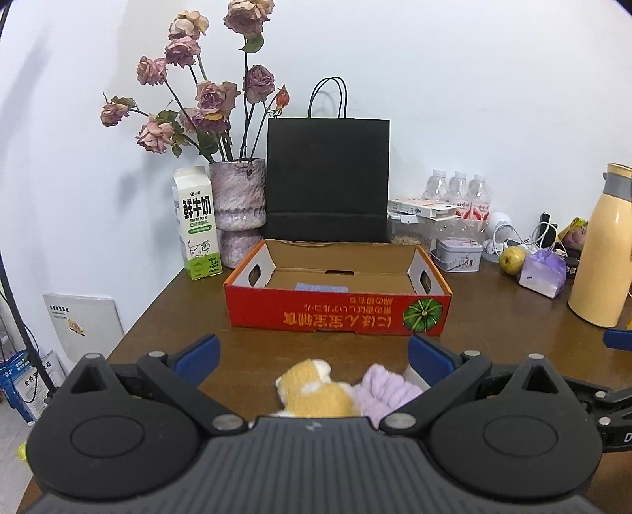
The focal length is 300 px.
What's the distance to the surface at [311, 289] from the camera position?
54.2 cm
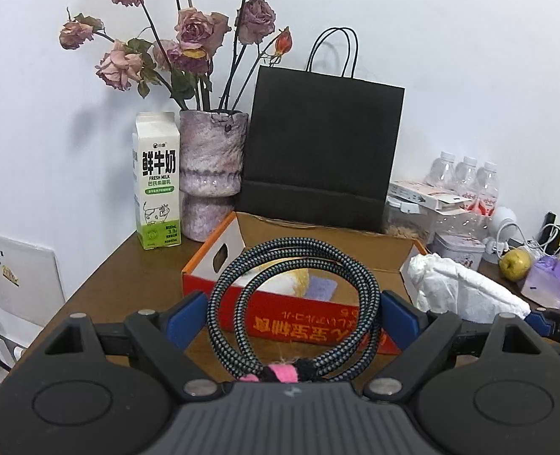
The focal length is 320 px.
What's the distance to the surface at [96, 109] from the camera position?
59.6 cm
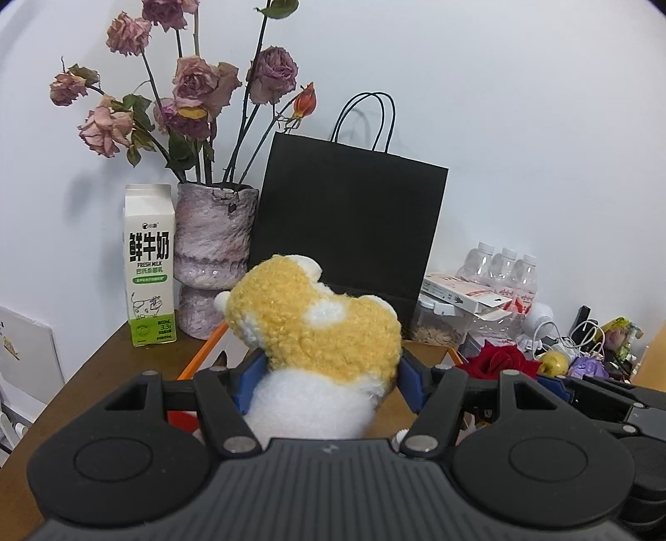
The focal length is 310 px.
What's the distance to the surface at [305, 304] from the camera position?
13.7 cm
